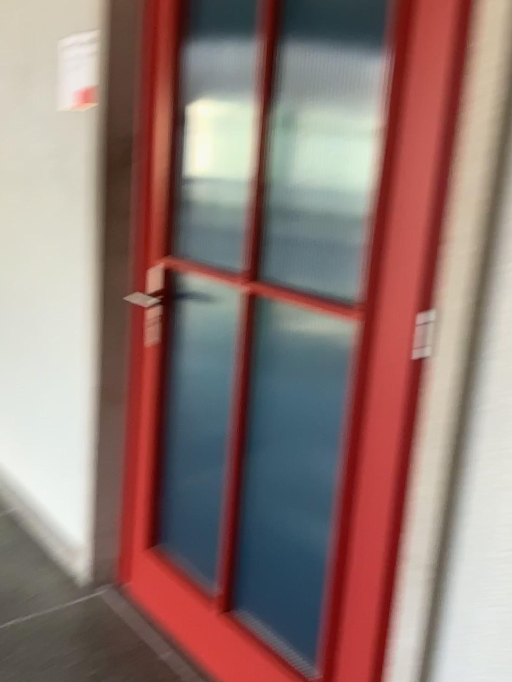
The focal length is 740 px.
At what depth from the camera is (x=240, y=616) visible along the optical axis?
1956mm

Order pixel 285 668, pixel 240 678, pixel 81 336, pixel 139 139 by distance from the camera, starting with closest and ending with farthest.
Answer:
pixel 285 668 < pixel 240 678 < pixel 139 139 < pixel 81 336

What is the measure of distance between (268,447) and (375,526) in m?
0.40

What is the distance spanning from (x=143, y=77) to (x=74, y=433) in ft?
3.90

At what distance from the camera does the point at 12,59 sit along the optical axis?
8.85 feet

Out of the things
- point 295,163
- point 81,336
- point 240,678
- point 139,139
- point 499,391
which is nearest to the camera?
point 499,391

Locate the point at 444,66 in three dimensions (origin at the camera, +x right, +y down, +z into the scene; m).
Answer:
(0.34, -0.49, 1.31)

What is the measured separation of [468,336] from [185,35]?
4.13 feet

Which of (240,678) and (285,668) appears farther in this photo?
(240,678)

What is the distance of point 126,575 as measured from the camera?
2.42 metres

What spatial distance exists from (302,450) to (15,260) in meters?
1.60

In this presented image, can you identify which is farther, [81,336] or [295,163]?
[81,336]

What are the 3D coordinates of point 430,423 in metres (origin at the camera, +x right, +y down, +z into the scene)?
(0.30, 0.14, 1.27)

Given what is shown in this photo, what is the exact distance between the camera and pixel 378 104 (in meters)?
1.43

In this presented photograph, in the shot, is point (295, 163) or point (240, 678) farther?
point (240, 678)

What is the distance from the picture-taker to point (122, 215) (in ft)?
7.09

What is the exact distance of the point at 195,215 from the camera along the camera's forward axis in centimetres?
228

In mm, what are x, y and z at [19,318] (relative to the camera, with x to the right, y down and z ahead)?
(-903, -84, 2857)

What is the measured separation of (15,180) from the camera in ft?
9.07

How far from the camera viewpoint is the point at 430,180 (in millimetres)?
1345

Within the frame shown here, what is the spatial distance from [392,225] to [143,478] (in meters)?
1.22

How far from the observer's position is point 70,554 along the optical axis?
2.55m

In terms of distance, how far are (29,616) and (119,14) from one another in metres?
1.77
